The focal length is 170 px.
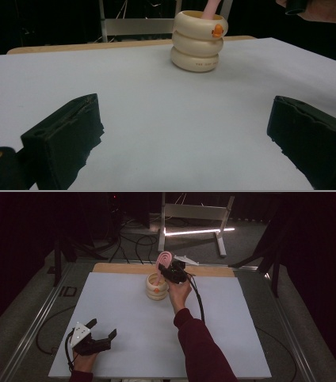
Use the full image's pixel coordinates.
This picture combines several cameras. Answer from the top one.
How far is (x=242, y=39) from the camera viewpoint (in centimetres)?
63.6

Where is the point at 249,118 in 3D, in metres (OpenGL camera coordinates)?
(0.115, -0.033, -0.244)

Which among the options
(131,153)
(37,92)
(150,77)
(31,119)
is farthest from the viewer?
(150,77)

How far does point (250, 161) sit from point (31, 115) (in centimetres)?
26.0

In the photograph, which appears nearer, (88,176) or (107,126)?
(88,176)

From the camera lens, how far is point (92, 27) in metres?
1.608

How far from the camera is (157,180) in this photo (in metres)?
0.158

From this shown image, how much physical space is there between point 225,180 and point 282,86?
0.844 ft

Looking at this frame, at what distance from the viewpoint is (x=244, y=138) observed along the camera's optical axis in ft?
0.692

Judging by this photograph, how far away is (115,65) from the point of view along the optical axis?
1.104ft

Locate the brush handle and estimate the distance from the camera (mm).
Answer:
[212, 9], 317 mm

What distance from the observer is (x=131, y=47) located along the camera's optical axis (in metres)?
0.421

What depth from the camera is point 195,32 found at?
297 millimetres

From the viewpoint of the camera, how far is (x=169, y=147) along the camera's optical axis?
0.189m

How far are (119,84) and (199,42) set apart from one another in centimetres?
15.8

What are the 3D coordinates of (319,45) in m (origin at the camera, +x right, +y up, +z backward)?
(0.748, 0.246, -0.846)

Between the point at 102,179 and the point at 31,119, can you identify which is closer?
the point at 102,179

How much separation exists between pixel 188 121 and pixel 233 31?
54.90 inches
